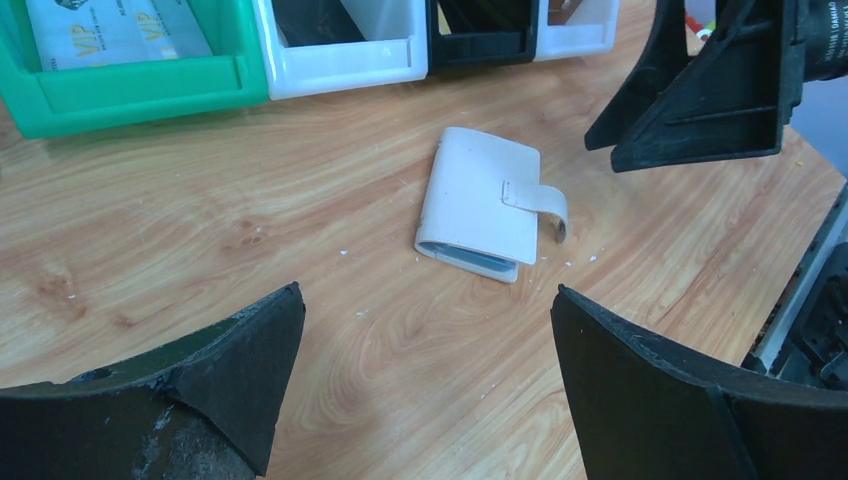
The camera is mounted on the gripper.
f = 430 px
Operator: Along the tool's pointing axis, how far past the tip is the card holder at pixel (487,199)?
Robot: 12.6 centimetres
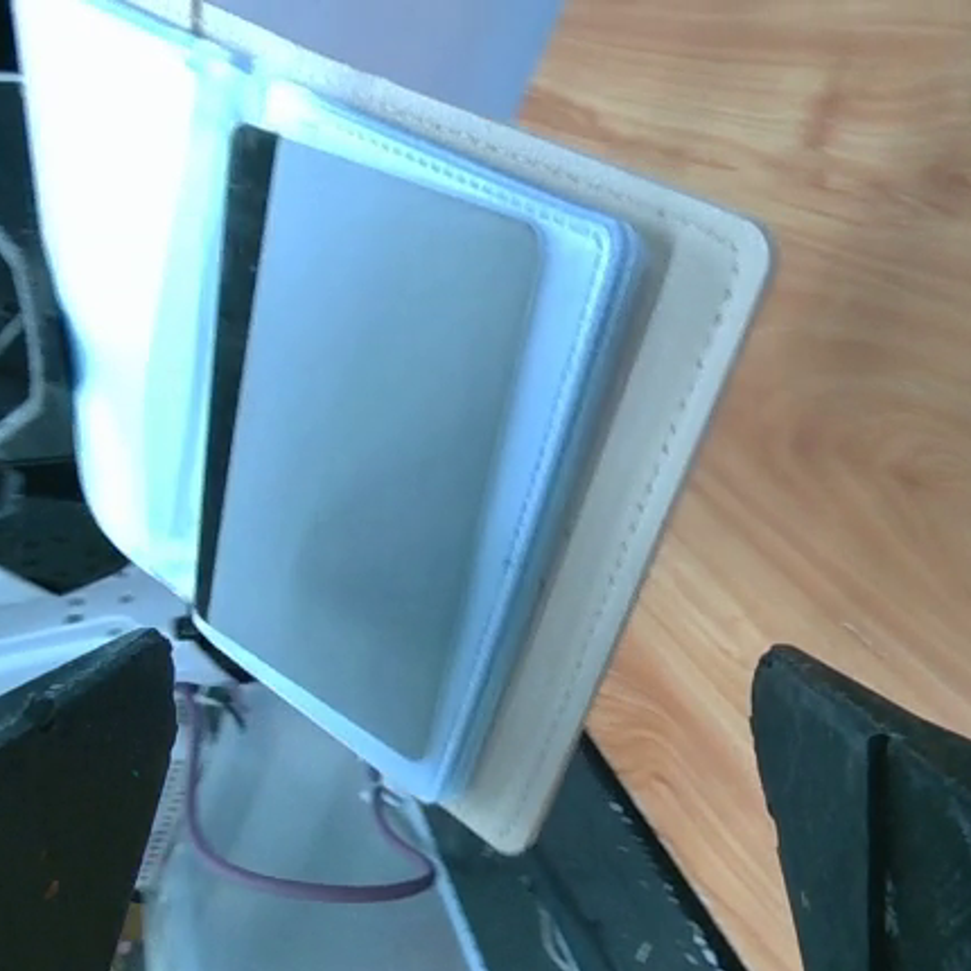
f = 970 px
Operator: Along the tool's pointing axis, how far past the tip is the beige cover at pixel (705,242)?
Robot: 1.5 centimetres
